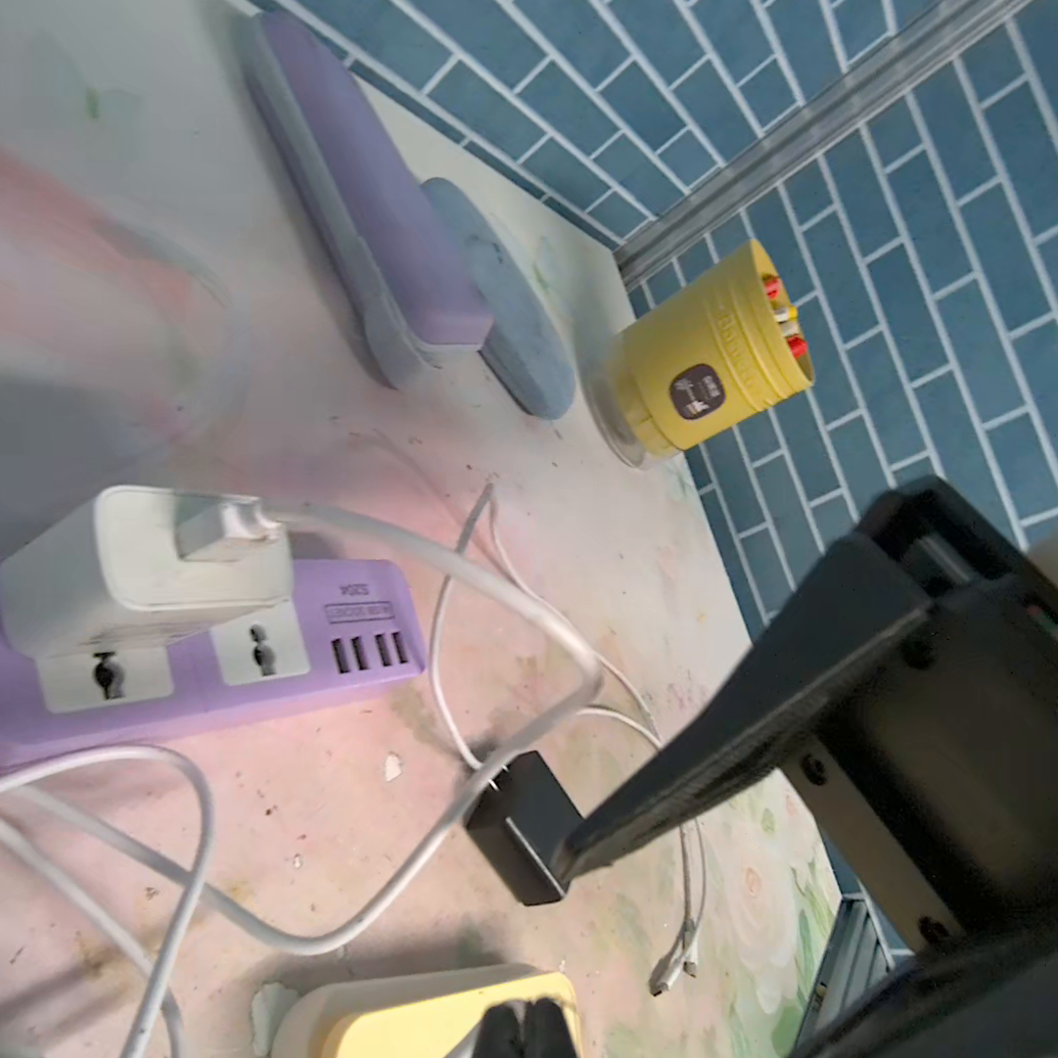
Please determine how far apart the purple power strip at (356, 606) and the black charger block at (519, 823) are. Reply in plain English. About 4.6 in.
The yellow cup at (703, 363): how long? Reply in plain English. close to 5.9 in
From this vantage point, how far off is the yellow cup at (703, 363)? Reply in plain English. 20.3 in.
